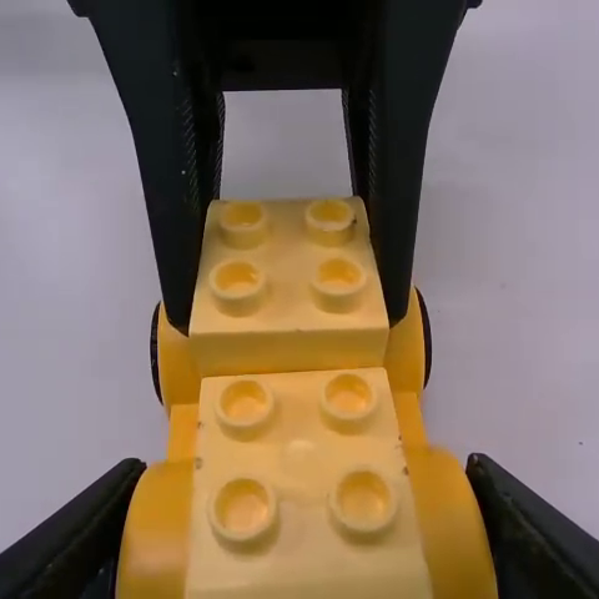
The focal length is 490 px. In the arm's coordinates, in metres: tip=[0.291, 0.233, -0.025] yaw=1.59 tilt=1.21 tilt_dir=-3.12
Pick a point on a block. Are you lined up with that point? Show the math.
Block: at (288, 300)
Going straight down, the gripper lands at: (303, 484)
Error right in the image ≈ -0.002 m
Error up in the image ≈ 0.019 m
Image right, in the arm's axes = (cos(yaw), sin(yaw)) = (cos(1.59), sin(1.59)) = (-0.019, 1.000)
Image up, in the arm's axes = (-sin(yaw), cos(yaw)) = (-1.000, -0.019)
Move = error right × image right + error up × image up = -0.002 × (-0.019, 1.000) + 0.019 × (-1.000, -0.019) = (-0.019, -0.002) m
New position = tip + move = (0.291, 0.233) + (-0.019, -0.002) = (0.272, 0.231) m
Length of the move = √((-0.019)² + (-0.002)²) = 0.019 m
Lined up (within 0.02 m)? 0.019 < 0.02, so yes
